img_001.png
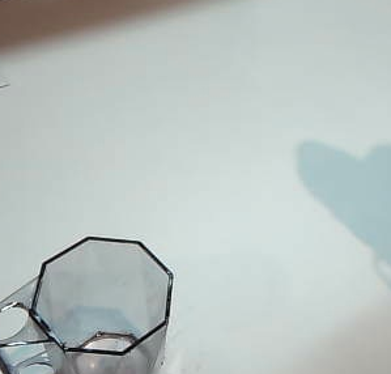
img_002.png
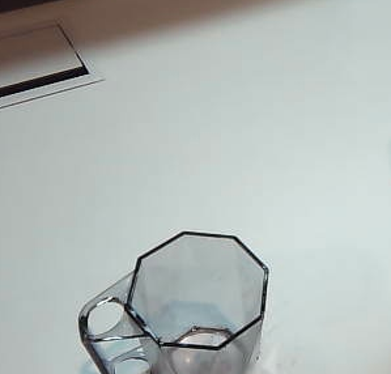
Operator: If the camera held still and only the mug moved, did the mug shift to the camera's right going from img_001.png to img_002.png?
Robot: yes
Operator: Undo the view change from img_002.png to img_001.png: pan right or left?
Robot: left
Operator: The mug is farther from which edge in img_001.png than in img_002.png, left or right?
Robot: right
